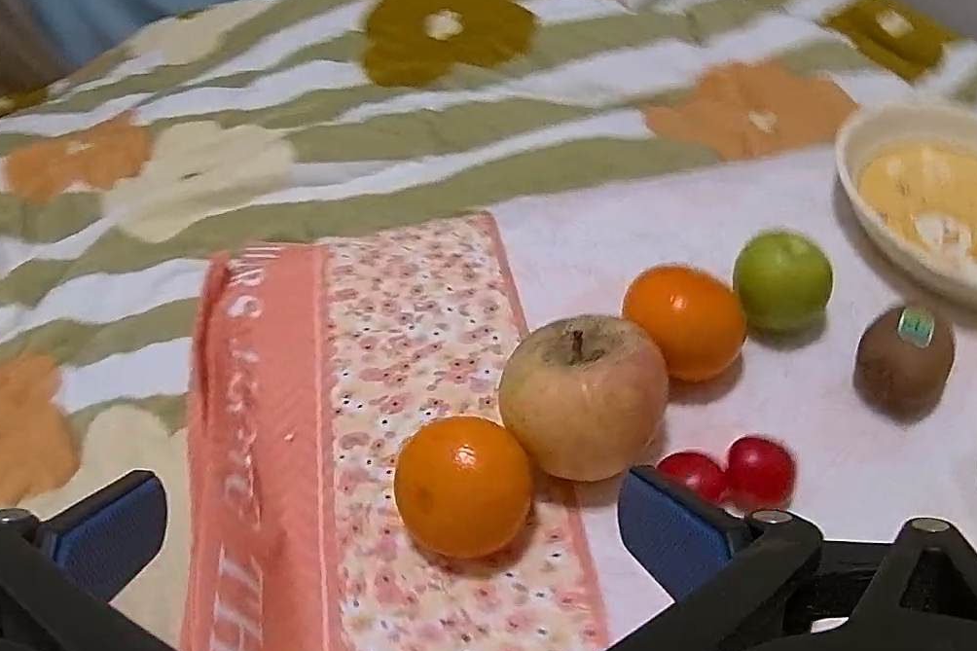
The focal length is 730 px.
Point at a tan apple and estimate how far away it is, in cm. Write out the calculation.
Location: (587, 389)
Edges: (499, 398), (668, 398)
Apparent size = 668 - 499 = 169 px
Actual size ≈ 7.0 cm
Depth = focal length · actual size / apparent size = 730 · 7.0 / 169 = 30.2 cm
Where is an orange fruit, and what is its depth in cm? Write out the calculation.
Location: (462, 477)
Edges: (463, 416), (463, 558)
Apparent size = 558 - 416 = 142 px
Actual size ≈ 5.8 cm
Depth = focal length · actual size / apparent size = 730 · 5.8 / 142 = 29.8 cm
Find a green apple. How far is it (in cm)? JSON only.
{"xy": [781, 271], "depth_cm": 31.6}
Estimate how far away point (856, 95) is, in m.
0.745
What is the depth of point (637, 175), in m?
0.729
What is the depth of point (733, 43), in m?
0.856
